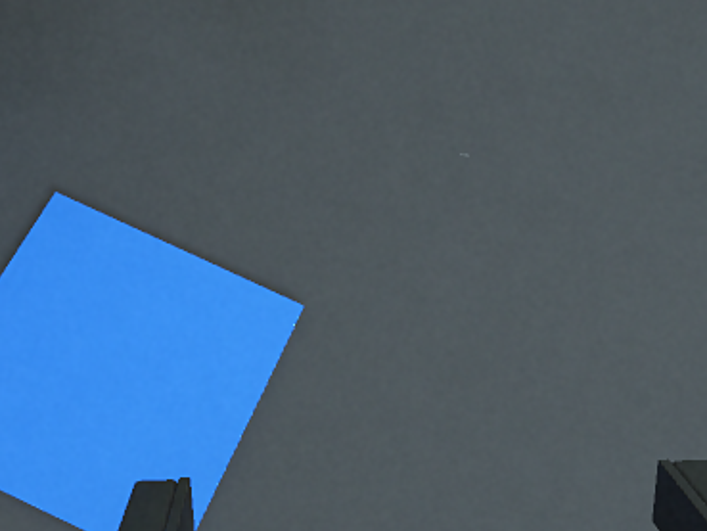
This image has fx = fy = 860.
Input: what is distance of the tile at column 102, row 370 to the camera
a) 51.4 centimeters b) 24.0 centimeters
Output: b)
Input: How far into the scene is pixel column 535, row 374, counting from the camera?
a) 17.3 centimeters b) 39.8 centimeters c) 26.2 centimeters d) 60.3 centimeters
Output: c)
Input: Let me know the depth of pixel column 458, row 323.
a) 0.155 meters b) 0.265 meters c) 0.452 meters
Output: b)
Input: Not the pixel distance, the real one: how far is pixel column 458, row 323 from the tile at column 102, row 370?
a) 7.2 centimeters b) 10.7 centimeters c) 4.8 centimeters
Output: b)
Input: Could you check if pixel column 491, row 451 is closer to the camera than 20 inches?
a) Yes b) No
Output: a)
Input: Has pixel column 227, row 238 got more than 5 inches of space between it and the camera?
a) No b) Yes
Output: b)
